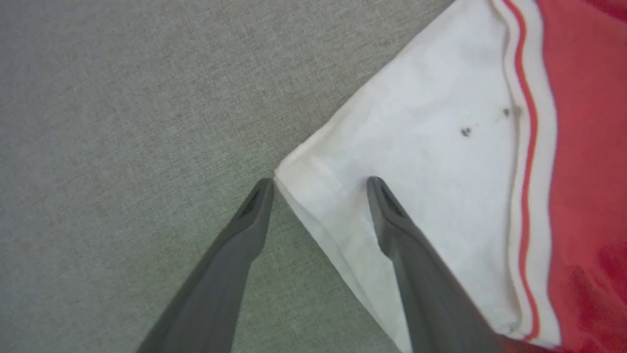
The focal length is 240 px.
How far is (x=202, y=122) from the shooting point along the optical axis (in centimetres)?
11.3

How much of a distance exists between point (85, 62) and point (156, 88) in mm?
46

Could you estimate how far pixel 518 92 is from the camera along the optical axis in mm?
104

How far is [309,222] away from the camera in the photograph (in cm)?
10.8

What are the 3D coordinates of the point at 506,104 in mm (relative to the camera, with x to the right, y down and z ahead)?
(87, -29, 105)

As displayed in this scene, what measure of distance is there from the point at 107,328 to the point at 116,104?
0.383ft

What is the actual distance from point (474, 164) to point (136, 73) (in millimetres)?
170

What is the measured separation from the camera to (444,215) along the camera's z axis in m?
0.111

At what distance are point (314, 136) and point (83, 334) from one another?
16.3 cm

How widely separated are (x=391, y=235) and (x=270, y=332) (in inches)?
3.10

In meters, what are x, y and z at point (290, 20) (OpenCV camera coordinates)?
(-0.011, -0.069, 0.112)

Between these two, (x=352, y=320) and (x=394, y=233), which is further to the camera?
(x=352, y=320)

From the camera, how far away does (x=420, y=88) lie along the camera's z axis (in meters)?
0.102

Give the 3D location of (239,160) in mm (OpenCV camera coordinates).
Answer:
(-34, -4, 111)

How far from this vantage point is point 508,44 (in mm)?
102

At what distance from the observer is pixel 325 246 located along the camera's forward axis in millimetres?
108

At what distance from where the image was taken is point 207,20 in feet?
0.378

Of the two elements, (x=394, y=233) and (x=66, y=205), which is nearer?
(x=394, y=233)

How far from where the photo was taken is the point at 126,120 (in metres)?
0.117

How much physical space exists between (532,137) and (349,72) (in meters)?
0.087

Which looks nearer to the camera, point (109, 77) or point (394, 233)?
point (394, 233)
